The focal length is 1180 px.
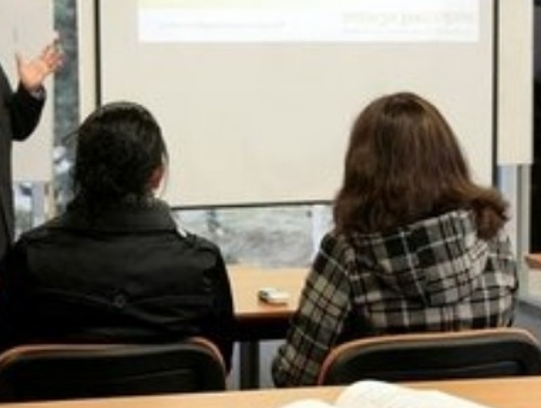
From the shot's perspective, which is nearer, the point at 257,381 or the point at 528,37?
the point at 257,381

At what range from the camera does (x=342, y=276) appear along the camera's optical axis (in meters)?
2.43

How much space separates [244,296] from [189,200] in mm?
1828

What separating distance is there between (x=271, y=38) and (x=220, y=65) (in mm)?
246

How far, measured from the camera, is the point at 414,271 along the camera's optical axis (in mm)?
2406

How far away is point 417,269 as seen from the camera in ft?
7.89

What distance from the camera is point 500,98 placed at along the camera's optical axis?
208 inches

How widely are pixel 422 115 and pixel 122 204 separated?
664mm

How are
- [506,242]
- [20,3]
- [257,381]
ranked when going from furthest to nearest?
[20,3]
[257,381]
[506,242]

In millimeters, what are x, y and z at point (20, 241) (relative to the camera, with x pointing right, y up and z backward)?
(-514, -78, -2403)

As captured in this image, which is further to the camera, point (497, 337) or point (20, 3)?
point (20, 3)

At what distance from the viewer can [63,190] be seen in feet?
16.7

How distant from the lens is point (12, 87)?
4383 millimetres

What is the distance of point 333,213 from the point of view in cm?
252

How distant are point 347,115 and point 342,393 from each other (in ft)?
10.3

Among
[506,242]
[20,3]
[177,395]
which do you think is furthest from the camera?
[20,3]

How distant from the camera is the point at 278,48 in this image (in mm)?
5011

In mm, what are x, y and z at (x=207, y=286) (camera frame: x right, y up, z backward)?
(-132, -173, -2466)

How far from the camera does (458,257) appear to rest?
2432mm

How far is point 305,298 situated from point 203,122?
2.59 m

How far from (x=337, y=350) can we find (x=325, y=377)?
0.06 m

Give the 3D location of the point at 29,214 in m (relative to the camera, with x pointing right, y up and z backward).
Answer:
(-1.07, -0.05, -5.19)

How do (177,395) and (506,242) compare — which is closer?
(177,395)
